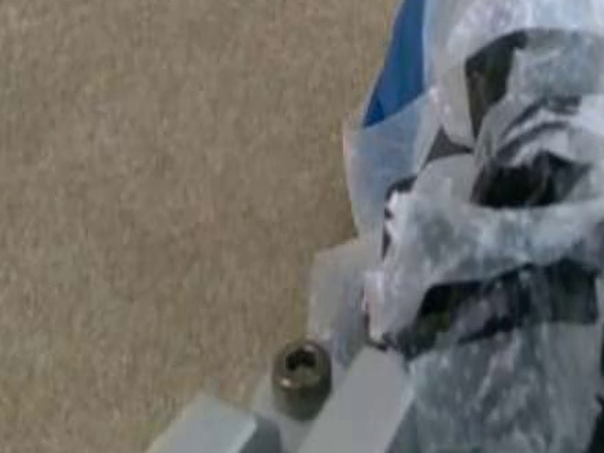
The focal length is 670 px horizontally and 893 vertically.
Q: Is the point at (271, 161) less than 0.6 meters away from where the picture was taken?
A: Yes
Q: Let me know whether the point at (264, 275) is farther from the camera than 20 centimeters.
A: Yes
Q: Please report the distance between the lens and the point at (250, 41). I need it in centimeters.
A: About 38.3 centimeters
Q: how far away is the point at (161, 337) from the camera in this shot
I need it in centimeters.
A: About 35.0 centimeters
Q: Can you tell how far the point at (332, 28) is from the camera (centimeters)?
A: About 38.9 centimeters
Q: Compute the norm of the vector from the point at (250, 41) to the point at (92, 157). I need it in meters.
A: About 0.094 meters
